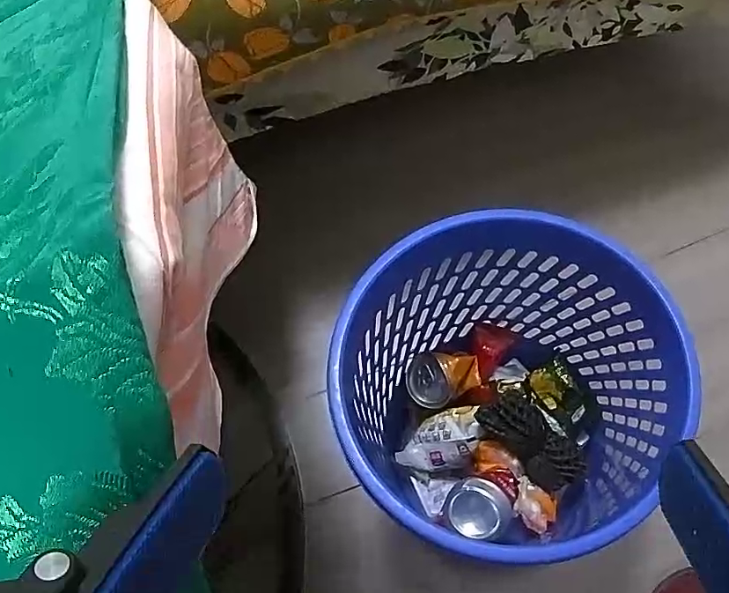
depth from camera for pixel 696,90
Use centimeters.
81.3 centimetres
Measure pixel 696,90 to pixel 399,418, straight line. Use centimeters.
81.9 centimetres
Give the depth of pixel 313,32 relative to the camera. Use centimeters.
42.9 centimetres
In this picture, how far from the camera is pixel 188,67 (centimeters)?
21.6 centimetres
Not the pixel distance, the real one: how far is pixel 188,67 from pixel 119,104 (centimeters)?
5.9 centimetres
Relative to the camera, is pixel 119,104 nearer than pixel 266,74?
yes
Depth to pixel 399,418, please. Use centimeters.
52.6 centimetres
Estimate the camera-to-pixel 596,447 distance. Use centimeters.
47.0 centimetres
